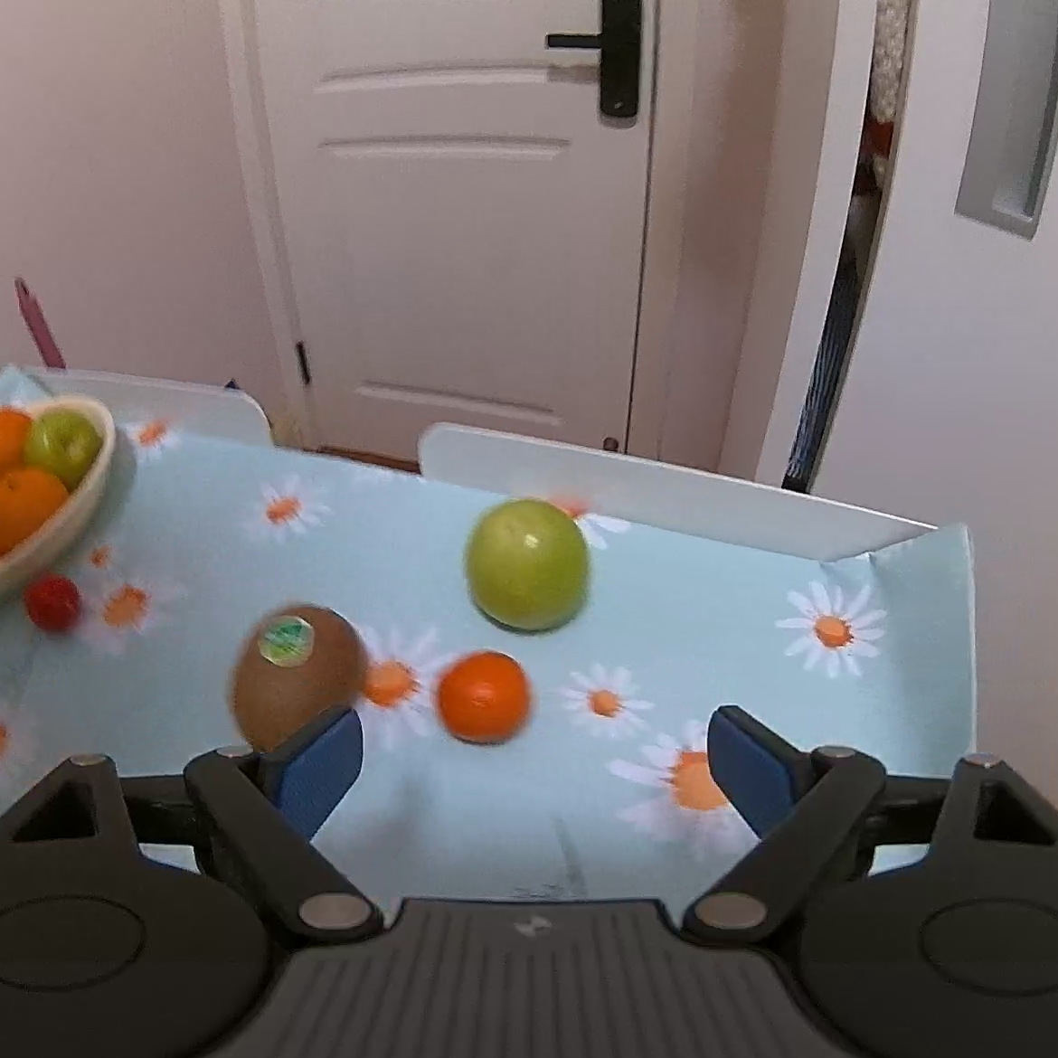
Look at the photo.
**Question:** Which is more close to camera, the small red fruit at (53, 602) or the cream bowl at (101, 471)?
**Answer:** The small red fruit

**Question:** Is the green apple at (526, 566) more than 3 cm wide, edge to edge?
**Answer:** Yep

**Question:** I need the actual distance from the white door at (467, 227) to the sticker at (286, 641), not the on-screen one. Use centimeters. Roughly is fine.
**Answer:** 109 cm

**Question:** For my depth test, please say which of the small orange at (483, 697) and the white door at (467, 227) is the farther object.
**Answer:** The white door

**Question:** Find the distance between the green apple at (526, 566) and the small red fruit at (53, 602). Use centimeters. Roughly is fine.
**Answer:** 24 cm

